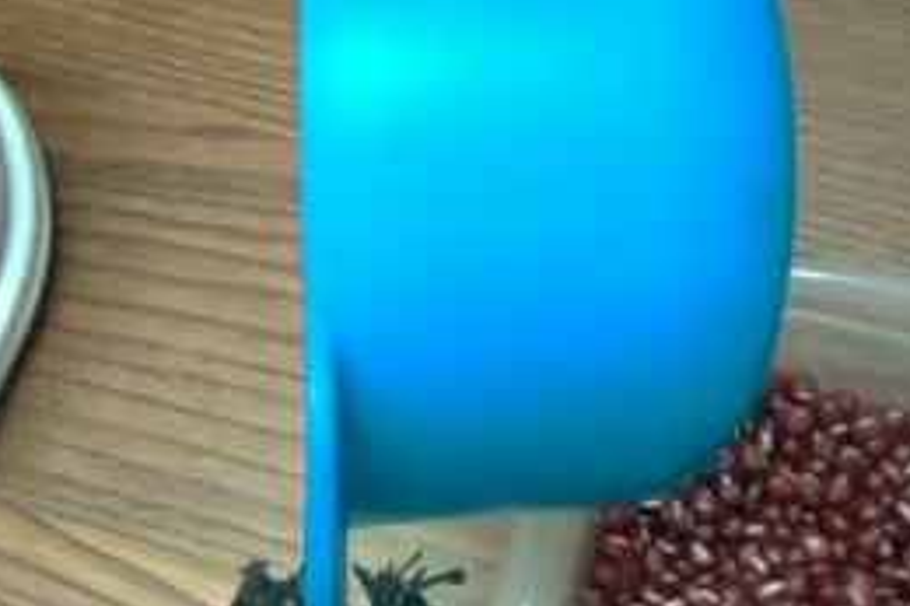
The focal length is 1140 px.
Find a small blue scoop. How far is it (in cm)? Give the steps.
Position in the image: (547, 71)
Edge pixels: (302, 234), (789, 234)
Size in the image = 789 − 302 = 487 px
Actual size ≈ 4.6 cm
Depth = focal length × actual size ÷ size in the image = 1140 × 4.6 ÷ 487 = 10.8 cm
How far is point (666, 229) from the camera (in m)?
0.10
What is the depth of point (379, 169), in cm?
9.8
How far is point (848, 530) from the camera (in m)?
0.23
